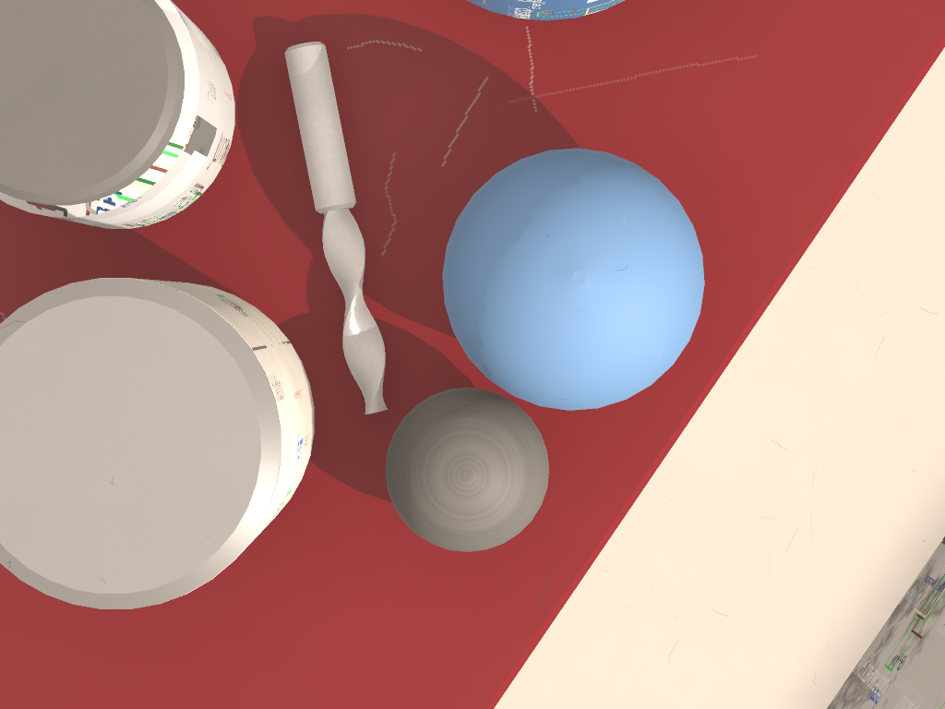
| greater camera distance (the ball at (467,469), pixel (867,198)) | Pixel (867,198). |
| the can at (143,438) camera distance | 482 millimeters. |
| camera range to pixel (518,490) | 555 millimeters. |
| the can at (143,438) to the ball at (467,469) dist | 99 millimeters. |
| depth at pixel (616,162) | 545 millimeters. |
| d(pixel (616,162), pixel (280,456)) | 121 millimeters. |
| farther item, pixel (124,453) vs pixel (339,207) | Pixel (339,207). |
